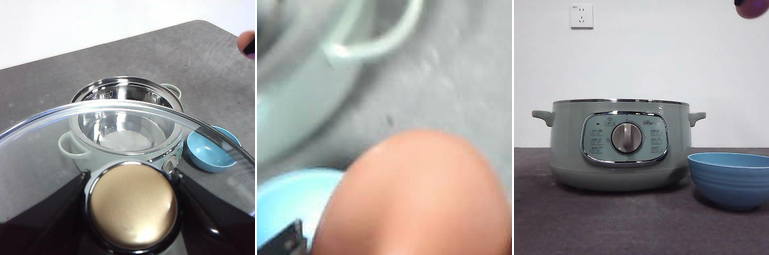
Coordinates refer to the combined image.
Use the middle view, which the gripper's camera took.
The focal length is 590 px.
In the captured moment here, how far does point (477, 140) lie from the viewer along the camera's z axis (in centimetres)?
39.7

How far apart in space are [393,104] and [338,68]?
0.102 metres

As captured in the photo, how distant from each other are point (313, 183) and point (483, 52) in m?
0.153

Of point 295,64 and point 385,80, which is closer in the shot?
point 295,64

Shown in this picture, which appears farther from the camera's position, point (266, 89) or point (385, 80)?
point (385, 80)

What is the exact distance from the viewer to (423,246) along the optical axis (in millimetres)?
108

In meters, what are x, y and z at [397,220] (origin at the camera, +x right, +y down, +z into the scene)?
(0.002, 0.018, 0.111)

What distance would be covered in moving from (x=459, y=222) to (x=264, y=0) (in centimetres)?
28.9

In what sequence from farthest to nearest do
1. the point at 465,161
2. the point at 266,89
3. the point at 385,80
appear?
the point at 385,80
the point at 266,89
the point at 465,161

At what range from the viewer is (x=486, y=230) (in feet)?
0.378

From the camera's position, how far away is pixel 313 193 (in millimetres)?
349

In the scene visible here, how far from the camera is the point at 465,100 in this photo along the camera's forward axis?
1.315ft

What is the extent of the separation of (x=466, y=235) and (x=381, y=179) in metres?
0.021

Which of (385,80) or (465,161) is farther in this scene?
(385,80)

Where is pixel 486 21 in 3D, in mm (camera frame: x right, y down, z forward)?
(72, -75, 410)

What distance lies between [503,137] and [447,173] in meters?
0.286

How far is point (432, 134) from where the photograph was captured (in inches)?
5.17

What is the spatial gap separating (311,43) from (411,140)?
0.499 ft

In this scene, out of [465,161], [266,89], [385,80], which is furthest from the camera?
[385,80]

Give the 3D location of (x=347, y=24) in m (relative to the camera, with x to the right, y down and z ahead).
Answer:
(-0.017, -0.049, 0.281)

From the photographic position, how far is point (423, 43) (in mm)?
408

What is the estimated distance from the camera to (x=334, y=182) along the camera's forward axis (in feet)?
1.114

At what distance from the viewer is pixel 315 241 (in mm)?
123
